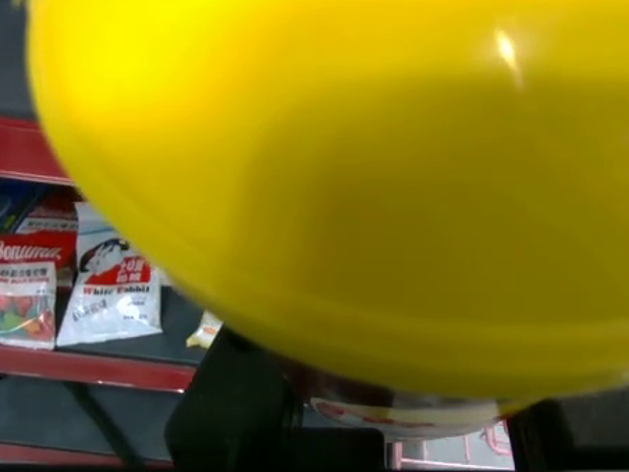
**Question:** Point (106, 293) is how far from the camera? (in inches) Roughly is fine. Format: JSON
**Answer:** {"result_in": 26}

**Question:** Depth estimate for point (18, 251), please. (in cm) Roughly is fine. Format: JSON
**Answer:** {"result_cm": 70}

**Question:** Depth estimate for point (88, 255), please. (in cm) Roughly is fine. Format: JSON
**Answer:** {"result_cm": 69}

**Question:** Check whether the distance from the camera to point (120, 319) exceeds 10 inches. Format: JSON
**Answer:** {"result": true}

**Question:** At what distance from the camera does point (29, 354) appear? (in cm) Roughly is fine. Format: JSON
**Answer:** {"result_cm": 66}

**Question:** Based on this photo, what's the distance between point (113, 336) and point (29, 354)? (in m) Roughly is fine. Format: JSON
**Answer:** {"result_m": 0.11}

